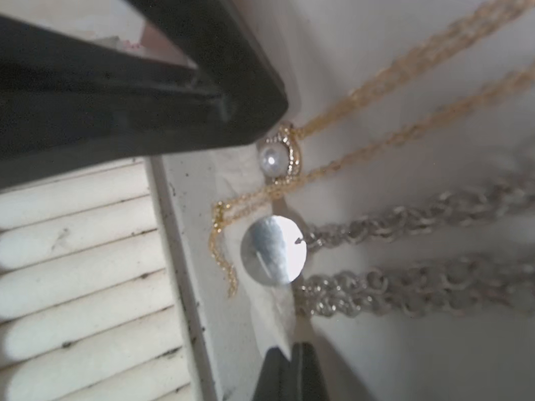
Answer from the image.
The in-plane displacement between the gripper axis and the little pearl pendant located at (x=280, y=157) amounts to 0.1cm to the left and 4.5cm up.
Along the gripper's pointing direction, the little pearl pendant located at (x=280, y=157) lies ahead of the fingertips by 2.5cm.
To line the gripper up with the silver disc located at (x=273, y=251), it needs to move 0.3cm to the left.
The along-axis distance from the fingertips to the silver disc located at (x=273, y=251) works out to 1.1cm.
For pointing at the silver disc located at (x=273, y=251), the required shift in the wrist image is up.
